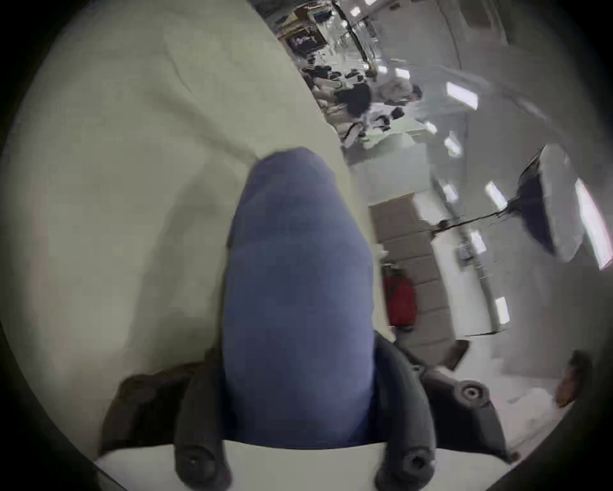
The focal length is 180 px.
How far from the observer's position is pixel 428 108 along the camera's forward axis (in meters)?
3.696

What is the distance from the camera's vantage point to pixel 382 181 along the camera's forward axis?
3.072 m

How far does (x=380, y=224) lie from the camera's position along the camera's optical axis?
112.9 centimetres

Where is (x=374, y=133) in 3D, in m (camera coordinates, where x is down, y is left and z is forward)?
(-2.021, -1.217, 2.720)

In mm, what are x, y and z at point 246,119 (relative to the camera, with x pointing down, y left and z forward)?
(-114, 54, 132)

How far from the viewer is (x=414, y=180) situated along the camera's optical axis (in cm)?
290.3

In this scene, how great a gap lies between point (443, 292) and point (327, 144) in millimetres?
885

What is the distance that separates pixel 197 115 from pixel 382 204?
4.212ft

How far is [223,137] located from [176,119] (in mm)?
40

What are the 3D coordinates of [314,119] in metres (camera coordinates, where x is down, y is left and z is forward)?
(-0.362, -0.023, 0.441)

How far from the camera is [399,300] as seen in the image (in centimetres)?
73.5

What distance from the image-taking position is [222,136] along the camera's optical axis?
102mm

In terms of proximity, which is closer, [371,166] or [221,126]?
[221,126]

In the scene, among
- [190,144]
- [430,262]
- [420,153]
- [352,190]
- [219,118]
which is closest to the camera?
[190,144]

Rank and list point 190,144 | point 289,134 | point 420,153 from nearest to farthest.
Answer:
point 190,144, point 289,134, point 420,153

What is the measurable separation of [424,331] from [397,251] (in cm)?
47.5

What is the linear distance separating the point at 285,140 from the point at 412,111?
6362mm

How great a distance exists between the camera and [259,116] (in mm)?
154

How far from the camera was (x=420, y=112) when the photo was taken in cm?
388.4

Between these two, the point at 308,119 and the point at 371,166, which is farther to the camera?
the point at 371,166

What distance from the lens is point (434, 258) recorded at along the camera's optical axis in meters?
0.849

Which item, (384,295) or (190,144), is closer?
(190,144)

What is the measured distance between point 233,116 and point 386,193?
3.642 meters
